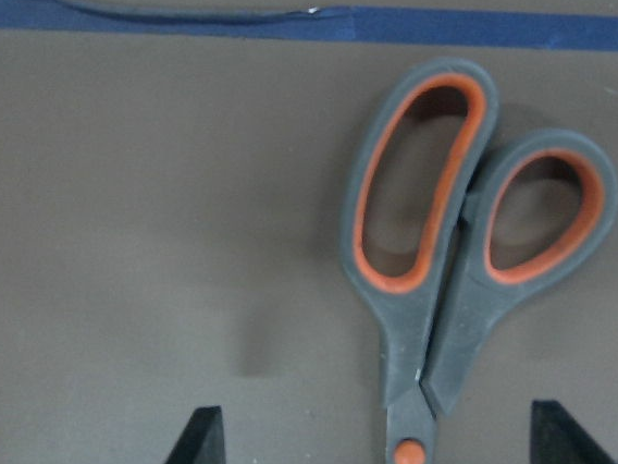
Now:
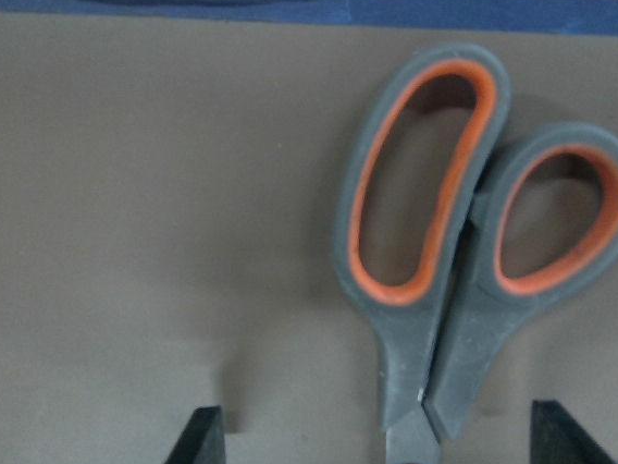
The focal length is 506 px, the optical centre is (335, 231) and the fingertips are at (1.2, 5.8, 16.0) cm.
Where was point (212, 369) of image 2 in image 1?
[227, 343]
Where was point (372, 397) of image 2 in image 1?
[374, 377]
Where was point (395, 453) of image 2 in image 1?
[395, 428]
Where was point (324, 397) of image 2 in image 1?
[330, 377]
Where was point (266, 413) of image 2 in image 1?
[275, 391]
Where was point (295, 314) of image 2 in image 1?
[303, 299]
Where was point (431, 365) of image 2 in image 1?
[427, 347]
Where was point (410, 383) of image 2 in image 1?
[409, 364]
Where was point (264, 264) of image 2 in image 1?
[277, 255]
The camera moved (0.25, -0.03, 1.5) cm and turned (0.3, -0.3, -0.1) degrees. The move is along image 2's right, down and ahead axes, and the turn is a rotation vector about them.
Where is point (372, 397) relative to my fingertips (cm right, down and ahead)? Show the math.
Match in image 1: (374, 377)
Lens distortion: small
Without the rotation = (374, 377) rotated by (-0.3, 0.3, 0.1) degrees = (376, 380)
Parallax in y = 380 - 397 = -17 px
Pixels from centre = 380 - 231 = 149 px
Depth = (focal length × move down - pixels from centre × move ahead) / parallax = (506 × (-0.03) - 149 × 1.5) / (-17) = (-15.18 - 223.5) / (-17) = -238.68 / (-17) = 14.0 cm
Right of the camera = (x - centre x) × depth / focal length = (372 - 335) × 14.0 / 506 = 1.0 cm
Down from the camera = (y - centre y) × depth / focal length = (397 - 231) × 14.0 / 506 = 4.6 cm
Offset = (right, down, depth) - fingertips = (1.0, 4.6, 14.0) - (1.2, 5.8, 16.0) = (-0.2, -1.2, -2.0) cm
Would closing now pinch that exact spot? maybe
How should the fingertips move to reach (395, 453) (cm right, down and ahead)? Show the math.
Match in image 1: (395, 428)
Lens distortion: small
Without the rotation = (395, 428) rotated by (-0.3, 0.3, 0.1) degrees = (397, 431)
Parallax in y = 431 - 453 = -22 px
Pixels from centre = 431 - 231 = 200 px
Depth = (focal length × move down - pixels from centre × move ahead) / parallax = (506 × (-0.03) - 200 × 1.5) / (-22) = (-15.18 - 300) / (-22) = -315.18 / (-22) = 14.3 cm
Right of the camera = (x - centre x) × depth / focal length = (395 - 335) × 14.3 / 506 = 1.7 cm
Down from the camera = (y - centre y) × depth / focal length = (453 - 231) × 14.3 / 506 = 6.3 cm
Offset = (right, down, depth) - fingertips = (1.7, 6.3, 14.3) - (1.2, 5.8, 16.0) = (0.5, 0.5, -1.7) cm
Would closing now pinch that exact spot? yes
